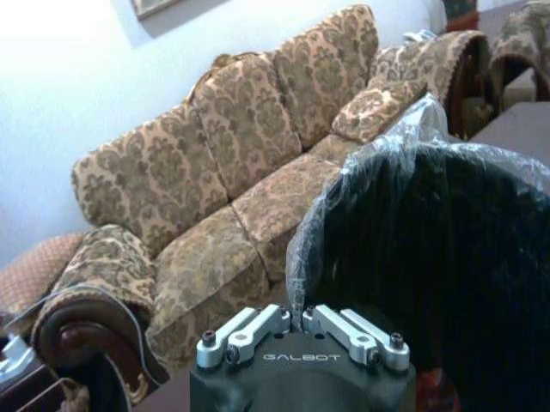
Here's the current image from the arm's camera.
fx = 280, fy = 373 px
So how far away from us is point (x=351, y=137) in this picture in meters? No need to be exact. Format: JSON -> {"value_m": 1.6}
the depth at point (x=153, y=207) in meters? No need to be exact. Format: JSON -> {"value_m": 1.6}
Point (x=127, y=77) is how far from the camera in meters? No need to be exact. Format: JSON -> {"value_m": 1.8}
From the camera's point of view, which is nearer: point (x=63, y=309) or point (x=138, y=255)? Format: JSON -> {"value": "point (x=63, y=309)"}
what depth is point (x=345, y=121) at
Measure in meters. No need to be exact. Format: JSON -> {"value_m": 1.7}
